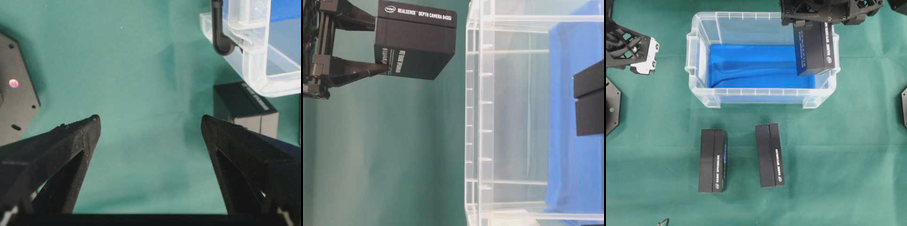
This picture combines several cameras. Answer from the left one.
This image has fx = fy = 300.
3D distance between the case seen at column 263, row 61 and the surface at column 195, row 155 = 27 centimetres
depth of the case seen at column 263, row 61 = 23 centimetres
d(the surface at column 262, row 166, the surface at column 107, row 139) = 36 centimetres
